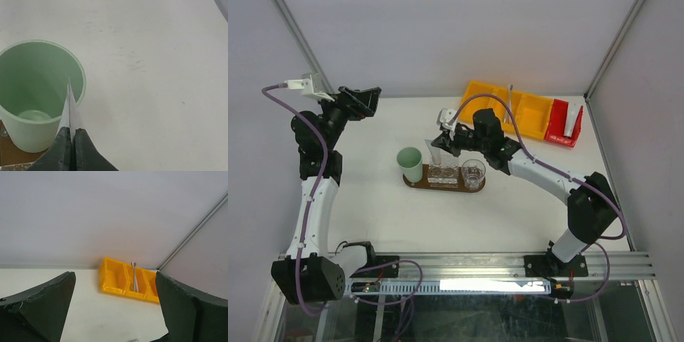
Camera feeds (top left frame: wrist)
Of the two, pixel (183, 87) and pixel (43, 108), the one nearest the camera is pixel (43, 108).
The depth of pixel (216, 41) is 23 in.
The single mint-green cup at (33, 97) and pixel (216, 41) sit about 15 in from each other.
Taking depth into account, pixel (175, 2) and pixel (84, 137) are 21 in apart.
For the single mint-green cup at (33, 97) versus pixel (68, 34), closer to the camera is the single mint-green cup at (33, 97).
